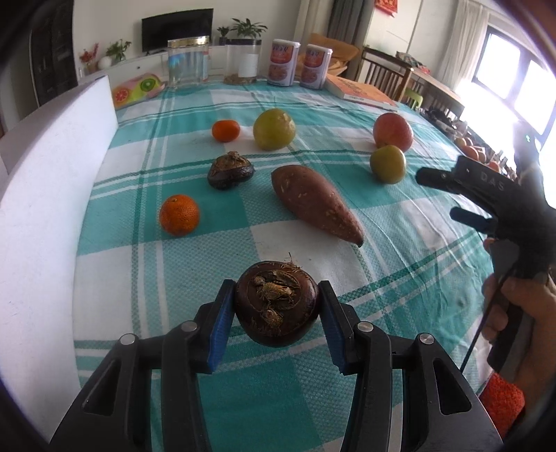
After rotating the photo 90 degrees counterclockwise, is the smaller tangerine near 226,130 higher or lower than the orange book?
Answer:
Lower.
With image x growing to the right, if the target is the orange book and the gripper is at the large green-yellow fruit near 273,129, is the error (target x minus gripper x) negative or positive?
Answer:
Positive.
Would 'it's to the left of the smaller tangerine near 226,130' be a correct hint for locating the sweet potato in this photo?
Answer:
No.
